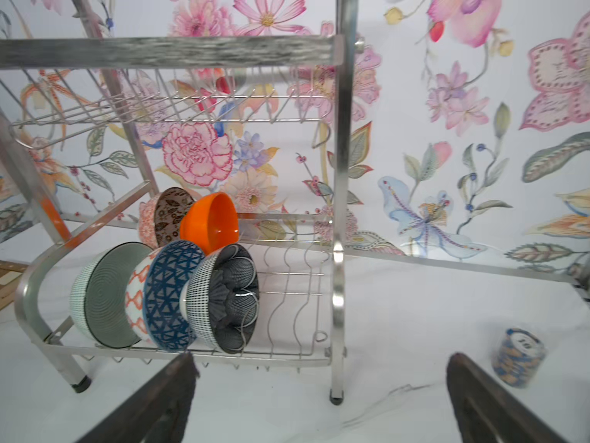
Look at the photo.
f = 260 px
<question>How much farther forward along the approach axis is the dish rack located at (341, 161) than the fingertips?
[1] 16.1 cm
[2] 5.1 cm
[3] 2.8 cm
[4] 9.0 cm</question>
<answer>[1]</answer>
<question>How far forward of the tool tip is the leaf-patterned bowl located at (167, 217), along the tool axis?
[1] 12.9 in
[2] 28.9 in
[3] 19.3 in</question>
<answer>[1]</answer>
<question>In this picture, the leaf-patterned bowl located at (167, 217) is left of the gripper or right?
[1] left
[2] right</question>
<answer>[1]</answer>
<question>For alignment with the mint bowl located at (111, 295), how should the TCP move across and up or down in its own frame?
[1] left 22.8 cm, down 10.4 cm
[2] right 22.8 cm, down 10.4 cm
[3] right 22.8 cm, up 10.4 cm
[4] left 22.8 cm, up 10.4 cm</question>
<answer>[1]</answer>
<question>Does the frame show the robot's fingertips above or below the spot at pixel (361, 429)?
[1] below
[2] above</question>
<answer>[2]</answer>
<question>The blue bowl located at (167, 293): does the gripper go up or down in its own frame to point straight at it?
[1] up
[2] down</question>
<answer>[2]</answer>
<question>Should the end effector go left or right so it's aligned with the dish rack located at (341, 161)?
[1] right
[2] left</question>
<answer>[1]</answer>
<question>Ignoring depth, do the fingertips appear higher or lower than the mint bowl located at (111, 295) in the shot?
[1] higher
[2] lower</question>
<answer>[2]</answer>
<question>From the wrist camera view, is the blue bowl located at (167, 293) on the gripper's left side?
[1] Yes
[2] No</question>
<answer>[1]</answer>
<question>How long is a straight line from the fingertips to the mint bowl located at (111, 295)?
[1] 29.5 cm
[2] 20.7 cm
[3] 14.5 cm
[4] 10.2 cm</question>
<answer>[1]</answer>
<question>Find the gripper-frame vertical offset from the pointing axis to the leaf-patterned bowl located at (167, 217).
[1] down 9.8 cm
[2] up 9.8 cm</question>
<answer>[1]</answer>
